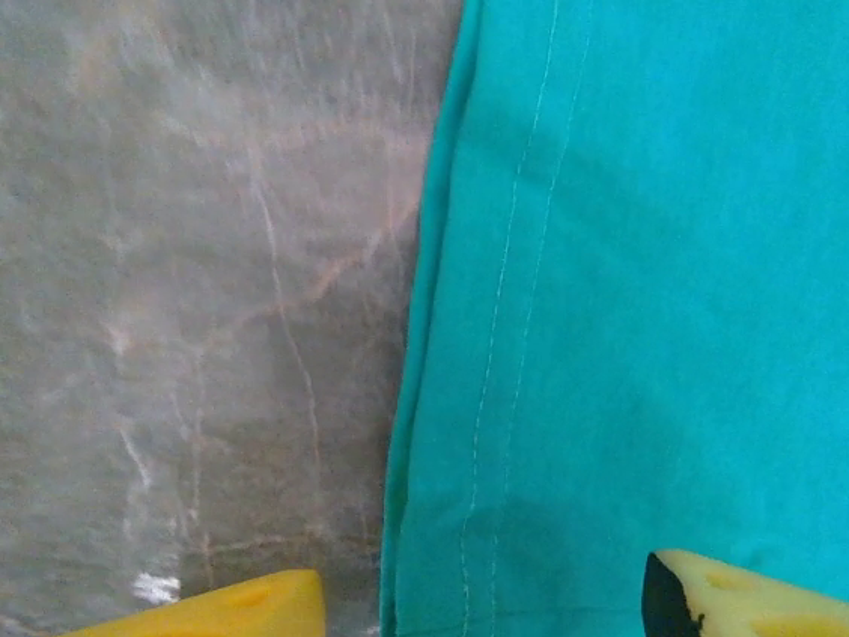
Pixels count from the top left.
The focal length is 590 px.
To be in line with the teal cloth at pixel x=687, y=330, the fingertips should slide 38 mm right.
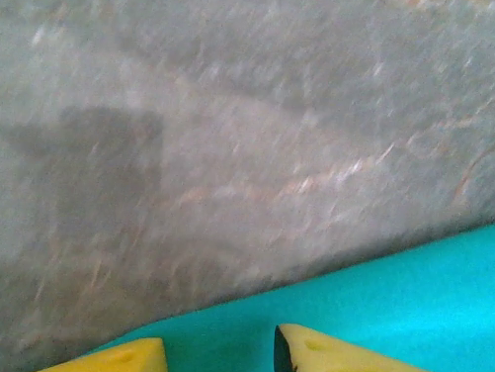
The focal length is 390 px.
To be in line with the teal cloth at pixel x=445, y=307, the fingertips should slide 63 mm right.
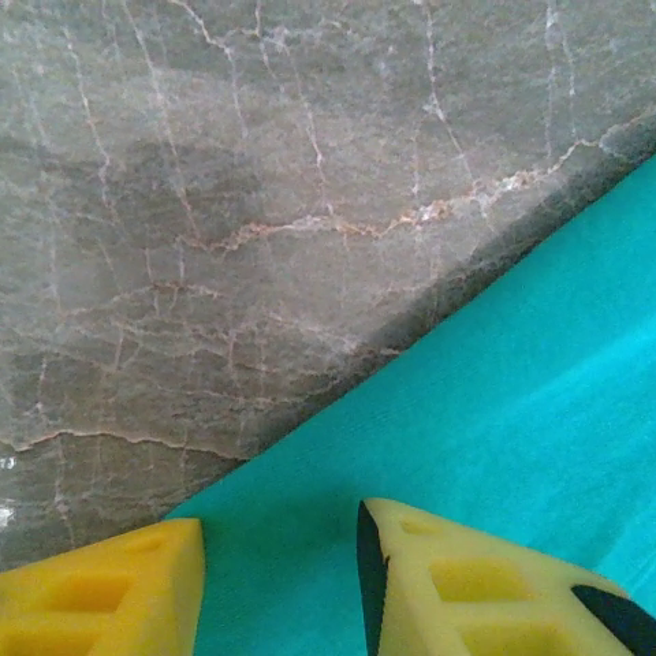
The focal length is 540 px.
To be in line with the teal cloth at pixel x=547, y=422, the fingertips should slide 50 mm right.
